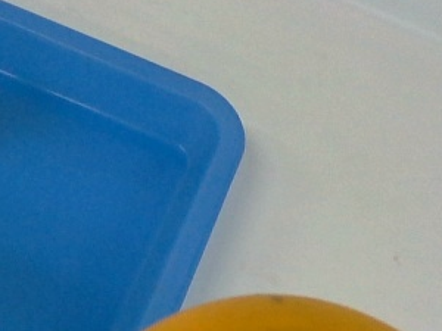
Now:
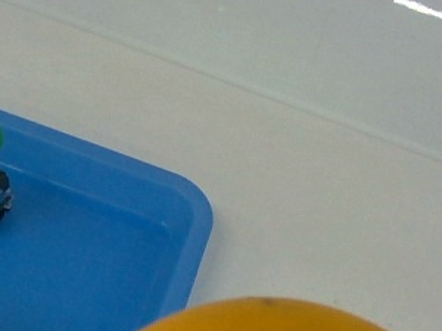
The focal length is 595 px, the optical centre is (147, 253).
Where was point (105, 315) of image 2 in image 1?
[99, 260]
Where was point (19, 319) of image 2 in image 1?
out of view
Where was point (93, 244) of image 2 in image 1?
[89, 169]
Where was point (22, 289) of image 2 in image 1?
out of view
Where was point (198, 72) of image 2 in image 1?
out of view
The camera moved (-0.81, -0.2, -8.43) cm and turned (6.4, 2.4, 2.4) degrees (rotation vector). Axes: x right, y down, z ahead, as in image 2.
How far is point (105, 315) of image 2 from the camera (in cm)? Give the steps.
Match in image 1: (99, 260)
Lens distortion: small
With the camera's turn undone = (99, 260) rotated by (-6.4, -2.4, -2.4) degrees = (75, 330)
Shift in x = 75 - 105 = -30 px
Pixels from centre = 75 - 147 = -72 px
Depth = (focal length · move right - pixels from centre · move ahead) / shift = (595 · (-0.81) - (-72) · (-8.43)) / (-30) = (-481.95 - 606.96) / (-30) = -1088.91 / (-30) = 36.3 cm
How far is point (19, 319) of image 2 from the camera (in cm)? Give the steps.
Match in image 1: out of view, so can't triangulate
Estimated depth ≈ 35.7 cm
